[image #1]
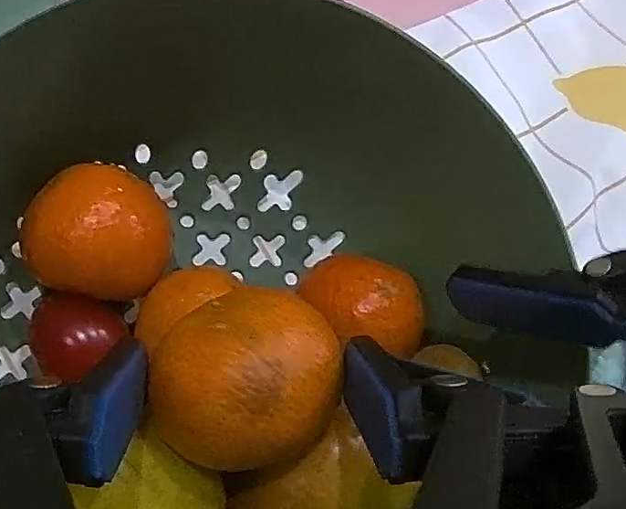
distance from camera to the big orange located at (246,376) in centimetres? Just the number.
13.4

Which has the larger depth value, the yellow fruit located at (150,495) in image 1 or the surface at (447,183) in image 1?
surface at (447,183) in image 1

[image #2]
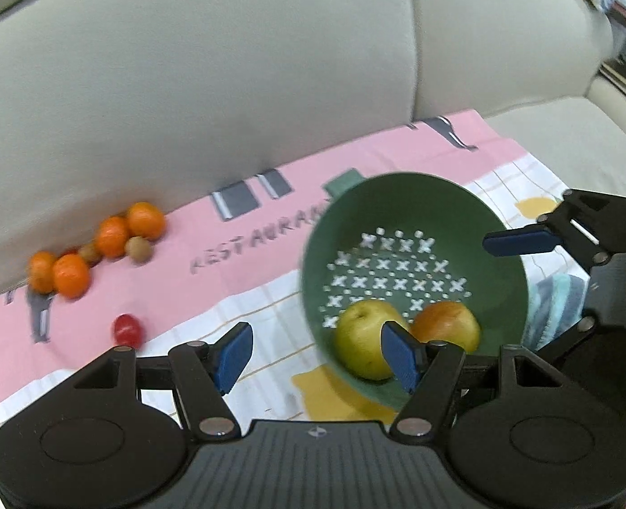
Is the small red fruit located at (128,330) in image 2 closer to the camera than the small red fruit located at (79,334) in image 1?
no

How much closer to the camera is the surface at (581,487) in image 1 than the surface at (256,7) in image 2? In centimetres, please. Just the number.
18.8

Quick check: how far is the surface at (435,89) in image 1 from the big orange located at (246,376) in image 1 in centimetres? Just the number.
10.7

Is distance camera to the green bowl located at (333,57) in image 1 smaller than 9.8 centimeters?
no

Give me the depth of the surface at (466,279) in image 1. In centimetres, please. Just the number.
18.4

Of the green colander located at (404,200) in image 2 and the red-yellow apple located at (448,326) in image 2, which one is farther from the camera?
green colander

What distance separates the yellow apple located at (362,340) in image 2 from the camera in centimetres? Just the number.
24.1

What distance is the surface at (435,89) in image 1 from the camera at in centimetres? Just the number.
19.5

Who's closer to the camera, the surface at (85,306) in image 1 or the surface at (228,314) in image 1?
surface at (228,314) in image 1

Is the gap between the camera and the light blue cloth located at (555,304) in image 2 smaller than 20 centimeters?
no

